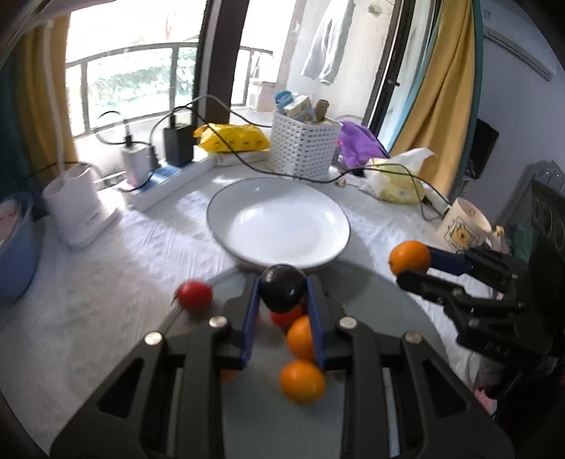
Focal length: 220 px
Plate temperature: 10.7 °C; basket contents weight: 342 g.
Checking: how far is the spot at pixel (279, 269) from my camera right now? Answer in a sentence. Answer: Looking through the camera, the spot at pixel (279, 269) is about 11.5cm away.
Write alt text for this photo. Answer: A robot gripper holds a dark round object above a table with a plate and fruit, while another robot arm works at the right.
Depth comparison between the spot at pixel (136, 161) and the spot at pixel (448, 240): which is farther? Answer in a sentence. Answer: From the camera's viewpoint, the farther of the spot at pixel (136, 161) and the spot at pixel (448, 240) is the spot at pixel (448, 240).
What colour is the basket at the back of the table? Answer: White
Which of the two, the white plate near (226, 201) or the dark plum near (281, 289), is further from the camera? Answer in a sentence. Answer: Comparing the white plate near (226, 201) with the dark plum near (281, 289), the object at greater depth is the white plate.
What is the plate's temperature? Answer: 10.7 °C
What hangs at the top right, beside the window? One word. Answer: Curtain
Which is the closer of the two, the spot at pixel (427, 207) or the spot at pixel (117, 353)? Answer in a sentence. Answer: Looking at the spot at pixel (427, 207) and the spot at pixel (117, 353), what sits nearer the lens is the spot at pixel (117, 353).
